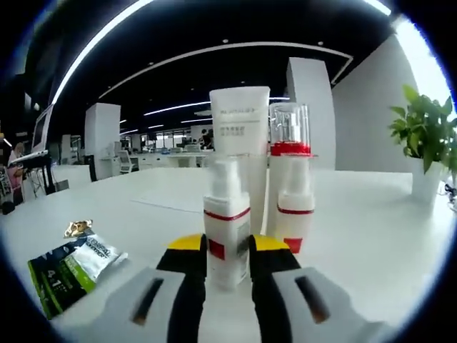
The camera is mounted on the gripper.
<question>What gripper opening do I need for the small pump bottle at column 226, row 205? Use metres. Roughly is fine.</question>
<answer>That'd be about 0.03 m.</answer>
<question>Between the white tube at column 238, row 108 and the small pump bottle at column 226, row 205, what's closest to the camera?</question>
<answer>Should be the small pump bottle.</answer>
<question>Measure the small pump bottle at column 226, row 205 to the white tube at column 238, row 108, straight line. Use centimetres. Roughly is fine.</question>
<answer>Just about 9 cm.</answer>
